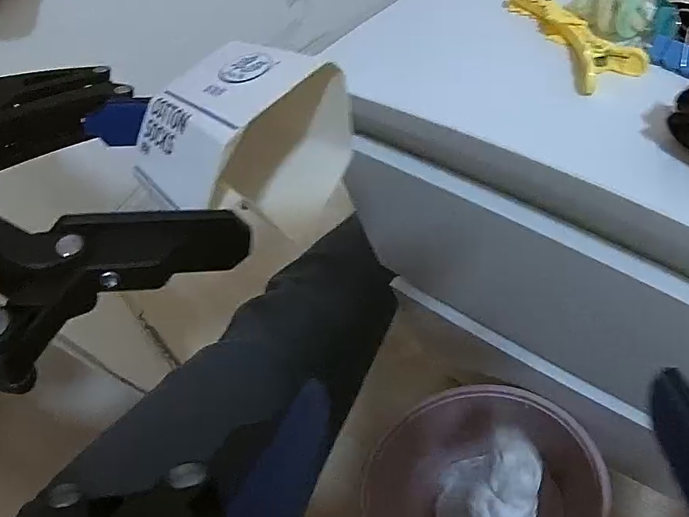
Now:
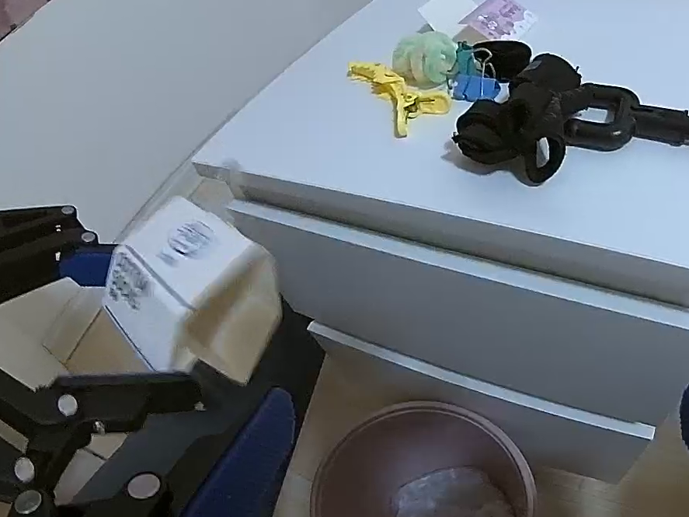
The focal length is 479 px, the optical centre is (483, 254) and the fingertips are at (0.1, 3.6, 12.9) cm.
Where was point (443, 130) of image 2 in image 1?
[640, 98]
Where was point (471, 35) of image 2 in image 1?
out of view
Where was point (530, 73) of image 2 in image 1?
out of view
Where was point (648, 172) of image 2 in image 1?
out of view
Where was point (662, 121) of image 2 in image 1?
out of view
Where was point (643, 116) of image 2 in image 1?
out of view
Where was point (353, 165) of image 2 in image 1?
[521, 120]
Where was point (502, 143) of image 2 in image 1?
out of view
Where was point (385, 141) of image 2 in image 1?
[563, 97]
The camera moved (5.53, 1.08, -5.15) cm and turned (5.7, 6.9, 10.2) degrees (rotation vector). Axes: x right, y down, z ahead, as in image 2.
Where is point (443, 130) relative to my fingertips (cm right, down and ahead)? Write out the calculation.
In image 1: (640, 98)
Lens distortion: too large to triangulate
Depth ≈ 26.3 cm
Right of the camera ≈ -2.3 cm
Down from the camera ≈ -7.0 cm
From the fingertips = (right, down, depth) - fingertips = (-2.3, -7.0, 26.3) - (0.1, 3.6, 12.9) = (-2.4, -10.6, 13.4) cm
Is that point where the fingertips would close? no
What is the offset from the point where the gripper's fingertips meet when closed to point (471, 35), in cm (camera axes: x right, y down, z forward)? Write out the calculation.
In image 1: out of view, so can't triangulate
Depth ≈ 31.3 cm
Right of the camera ≈ -0.8 cm
Down from the camera ≈ -15.4 cm
From the fingertips = (right, down, depth) - fingertips = (-0.8, -15.4, 31.3) - (0.1, 3.6, 12.9) = (-0.9, -19.0, 18.4) cm
Is that point where the fingertips would close? no
